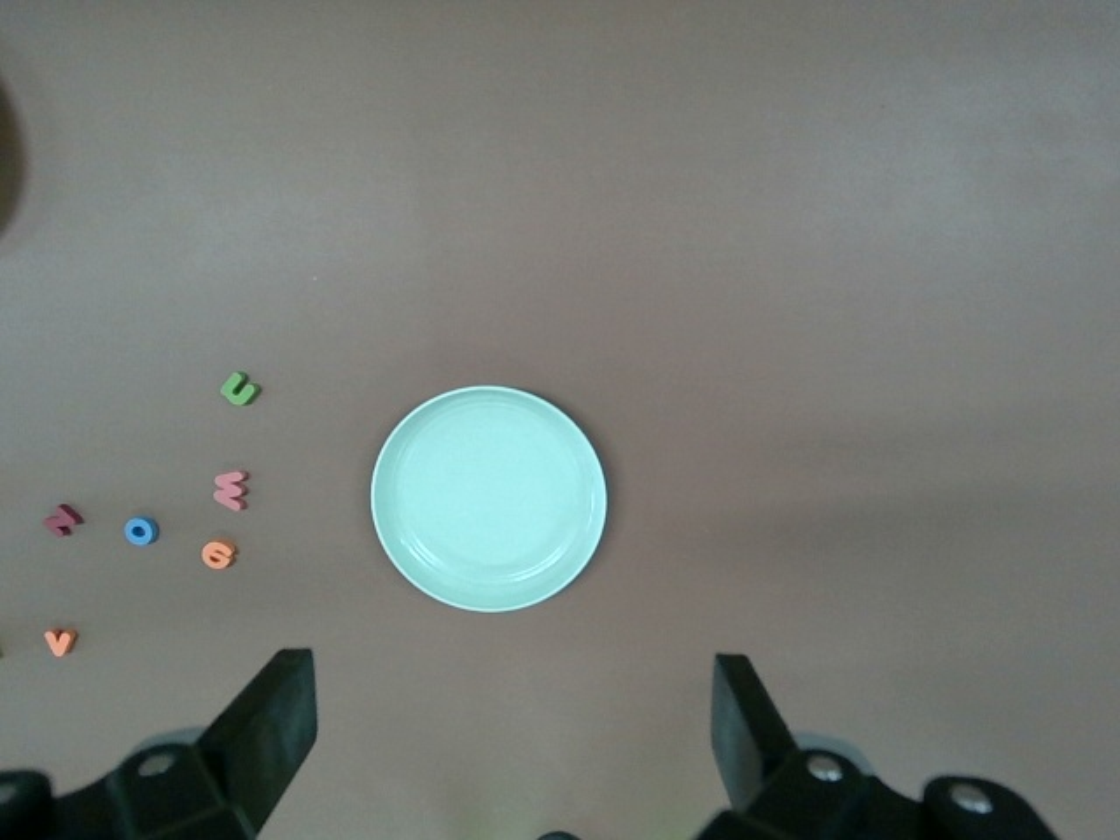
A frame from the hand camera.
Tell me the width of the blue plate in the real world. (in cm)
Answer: 19.9 cm
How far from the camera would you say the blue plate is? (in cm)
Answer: 59.2 cm
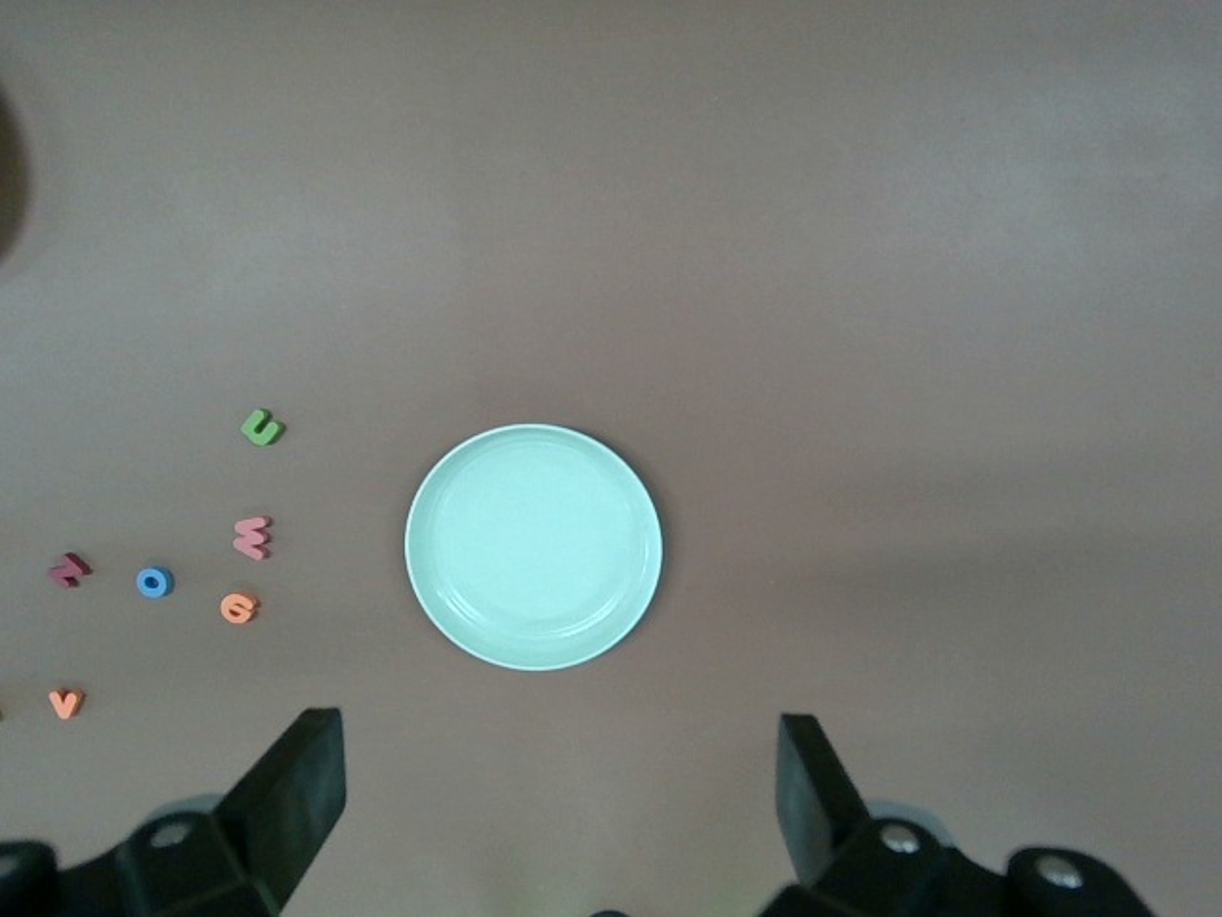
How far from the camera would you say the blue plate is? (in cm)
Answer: 59.3 cm
